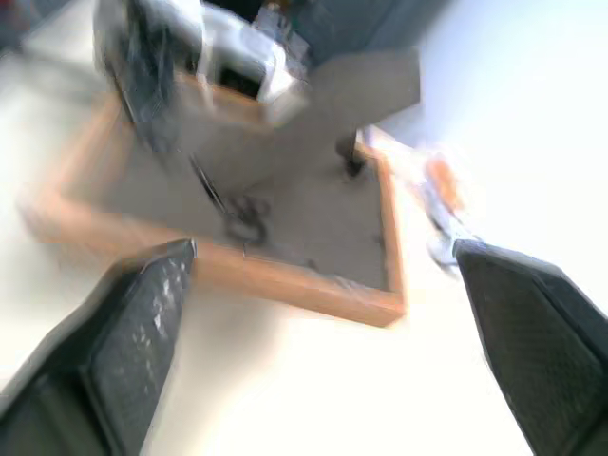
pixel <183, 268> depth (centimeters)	9.0
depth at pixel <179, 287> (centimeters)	8.7
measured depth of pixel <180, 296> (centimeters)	8.7
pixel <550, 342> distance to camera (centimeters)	6.5
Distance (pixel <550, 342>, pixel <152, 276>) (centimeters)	7.3
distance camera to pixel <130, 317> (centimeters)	6.3
